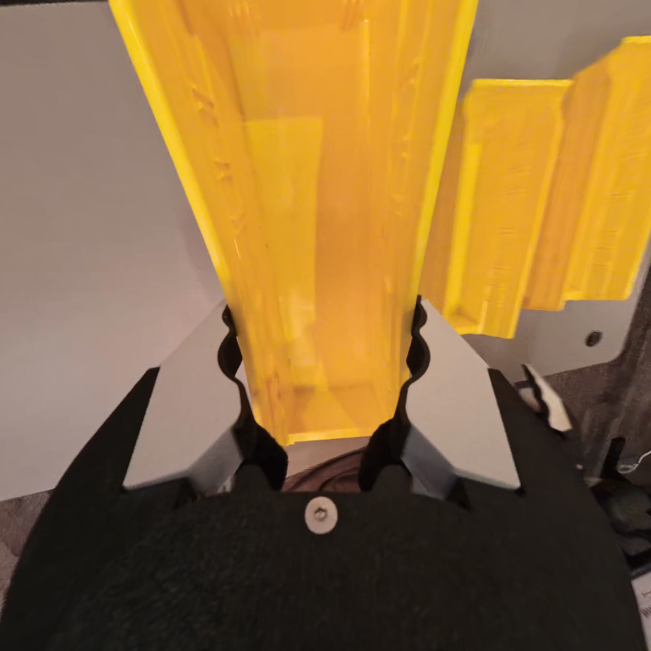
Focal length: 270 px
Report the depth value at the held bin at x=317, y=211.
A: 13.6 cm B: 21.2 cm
B
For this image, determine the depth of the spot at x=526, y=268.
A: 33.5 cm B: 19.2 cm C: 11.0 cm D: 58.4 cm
A
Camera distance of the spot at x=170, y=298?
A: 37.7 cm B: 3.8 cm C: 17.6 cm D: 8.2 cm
A
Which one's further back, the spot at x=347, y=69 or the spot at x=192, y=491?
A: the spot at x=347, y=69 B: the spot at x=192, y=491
A
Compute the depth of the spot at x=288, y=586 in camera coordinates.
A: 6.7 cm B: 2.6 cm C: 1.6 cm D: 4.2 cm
D
